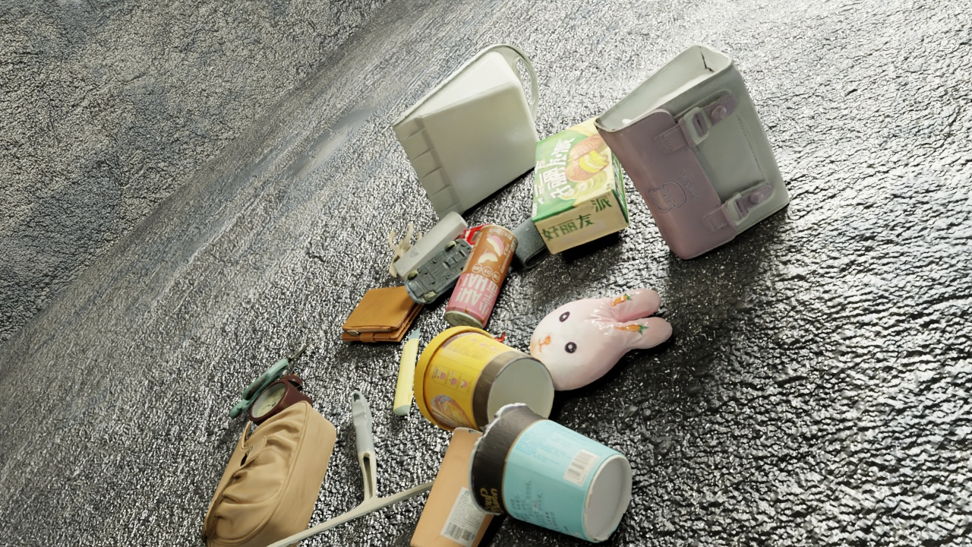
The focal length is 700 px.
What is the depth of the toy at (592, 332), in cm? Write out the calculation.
Opposite edges: (542, 363), (660, 297)
True size parallel to the image plane ≈ 14.9 cm
Apparent size = sqrt((660 - 542)^2 + (363 - 297)^2) = 135 px
Distance from the camera = focal length * true size / apparent size = 700 * 14.9 / 135 = 77.3 cm
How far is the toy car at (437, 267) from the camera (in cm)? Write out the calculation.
Opposite edges: (409, 296), (471, 246)
True size parallel to the image plane ≈ 11.9 cm
Apparent size = sqrt((471 - 409)^2 + (296 - 246)^2) = 80 px
Distance from the camera = focal length * true size / apparent size = 700 * 11.9 / 80 = 104.1 cm
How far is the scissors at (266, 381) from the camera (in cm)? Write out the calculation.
Opposite edges: (229, 416), (307, 341)
True size parallel to the image plane ≈ 16.9 cm
Apparent size = sqrt((307 - 229)^2 + (416 - 341)^2) = 108 px
Distance from the camera = focal length * true size / apparent size = 700 * 16.9 / 108 = 109.5 cm
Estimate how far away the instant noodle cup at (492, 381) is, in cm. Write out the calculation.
Opposite edges: (413, 380), (552, 380)
True size parallel to the image plane ≈ 15.0 cm
Apparent size = 552 - 413 = 139 px
Distance from the camera = focal length * true size / apparent size = 700 * 15.0 / 139 = 75.5 cm
